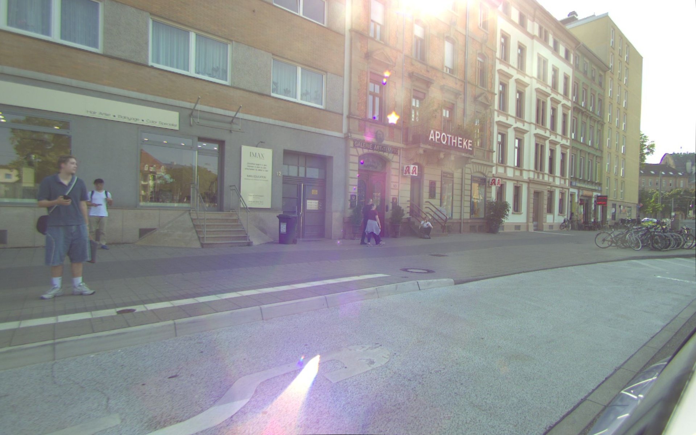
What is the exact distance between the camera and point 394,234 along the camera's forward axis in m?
18.2

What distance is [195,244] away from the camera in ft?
35.3

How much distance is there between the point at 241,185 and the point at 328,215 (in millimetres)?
4415

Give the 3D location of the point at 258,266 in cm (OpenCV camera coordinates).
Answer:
(-187, 113, 793)

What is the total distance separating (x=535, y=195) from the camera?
2817 centimetres

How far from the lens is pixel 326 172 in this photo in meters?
16.3

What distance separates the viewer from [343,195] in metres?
16.3

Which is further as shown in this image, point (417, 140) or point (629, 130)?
point (629, 130)

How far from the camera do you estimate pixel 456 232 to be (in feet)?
71.7

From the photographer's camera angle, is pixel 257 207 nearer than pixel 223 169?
No

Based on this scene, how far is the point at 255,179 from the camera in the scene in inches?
535

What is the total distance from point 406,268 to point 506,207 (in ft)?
57.8

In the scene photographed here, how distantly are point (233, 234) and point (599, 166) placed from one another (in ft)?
138

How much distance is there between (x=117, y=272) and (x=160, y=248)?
11.5 feet

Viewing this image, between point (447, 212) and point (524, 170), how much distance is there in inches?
382

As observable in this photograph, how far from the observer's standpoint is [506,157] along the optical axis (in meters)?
25.8

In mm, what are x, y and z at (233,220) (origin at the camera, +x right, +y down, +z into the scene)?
(-3755, 220, 12359)

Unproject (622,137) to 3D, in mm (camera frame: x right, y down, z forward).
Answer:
(33181, -8615, 42788)

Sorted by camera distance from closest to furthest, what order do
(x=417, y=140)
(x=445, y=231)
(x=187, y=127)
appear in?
(x=187, y=127) → (x=417, y=140) → (x=445, y=231)

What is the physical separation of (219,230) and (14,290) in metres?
6.26

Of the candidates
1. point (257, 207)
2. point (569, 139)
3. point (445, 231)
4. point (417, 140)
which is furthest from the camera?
point (569, 139)

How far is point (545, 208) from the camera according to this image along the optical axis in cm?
2960

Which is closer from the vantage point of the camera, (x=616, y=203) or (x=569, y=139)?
(x=569, y=139)
